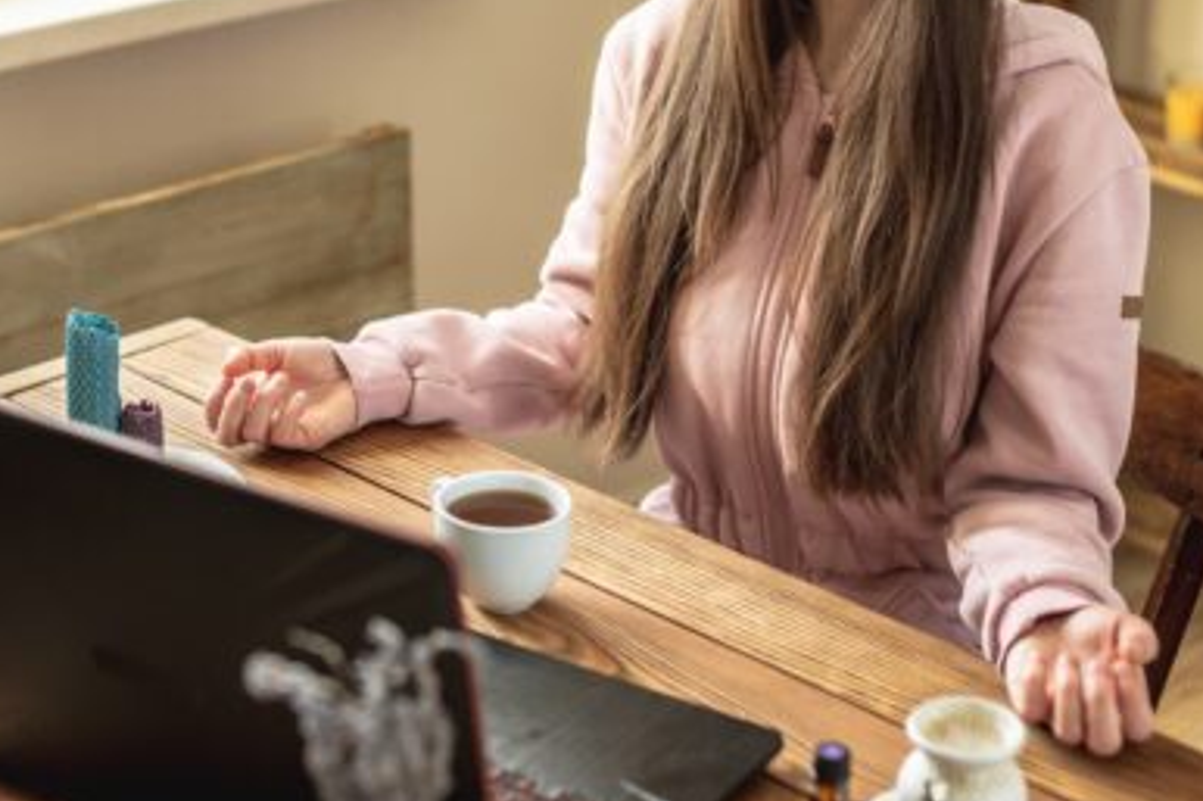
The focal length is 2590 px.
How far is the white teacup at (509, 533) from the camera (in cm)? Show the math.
Endpoints: (500, 469), (500, 614)
Real span ~ 9.2 cm
Span in the image = 614 - 469 = 145 px
Distance from the camera = focal length * real span / span in the image = 2590 * 9.2 / 145 = 164.3 cm
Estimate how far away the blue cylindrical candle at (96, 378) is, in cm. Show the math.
Endpoints: (92, 311), (93, 428)
Real span ~ 8.0 cm
Span in the image = sqrt((93 - 92)**2 + (428 - 311)**2) = 117 px
Distance from the camera = focal length * real span / span in the image = 2590 * 8.0 / 117 = 177.1 cm
